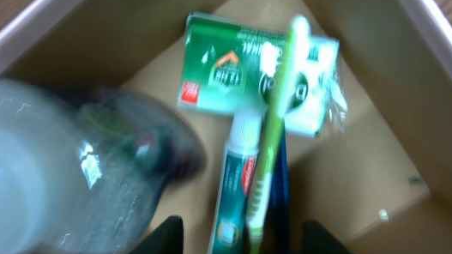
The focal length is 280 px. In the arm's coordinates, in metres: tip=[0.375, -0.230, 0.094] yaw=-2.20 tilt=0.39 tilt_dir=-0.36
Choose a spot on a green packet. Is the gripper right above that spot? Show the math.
Green packet: pixel (232, 52)
Spot straight below the gripper: (254, 181)
Offset right in the picture ≈ -0.013 m
Offset up in the picture ≈ 0.072 m
Picture right, in the arm's axes = (cos(yaw), sin(yaw)) = (cos(-2.20), sin(-2.20)) = (-0.589, -0.808)
Picture up, in the arm's axes = (-sin(yaw), cos(yaw)) = (0.808, -0.589)
Move = offset right × picture right + offset up × picture up = -0.013 × (-0.589, -0.808) + 0.072 × (0.808, -0.589) = (0.066, -0.032) m
Goal = tip + move = (0.375, -0.230) + (0.066, -0.032) = (0.441, -0.262) m
Length of the move = √(0.066² + (-0.032)²) = 0.073 m
Lined up (within 0.02 m)? 0.073 ≥ 0.02, so no
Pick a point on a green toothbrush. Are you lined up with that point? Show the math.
Green toothbrush: pixel (296, 48)
Spot straight below the gripper: (254, 181)
Offset right in the picture ≈ 0.022 m
Offset up in the picture ≈ 0.074 m
Picture right, in the arm's axes = (cos(yaw), sin(yaw)) = (cos(-2.20), sin(-2.20)) = (-0.589, -0.808)
Picture up, in the arm's axes = (-sin(yaw), cos(yaw)) = (0.808, -0.589)
Move = offset right × picture right + offset up × picture up = 0.022 × (-0.589, -0.808) + 0.074 × (0.808, -0.589) = (0.047, -0.061) m
Goal = tip + move = (0.375, -0.230) + (0.047, -0.061) = (0.422, -0.291) m
Length of the move = √(0.047² + (-0.061)²) = 0.077 m
Lined up (within 0.02 m)? 0.077 ≥ 0.02, so no
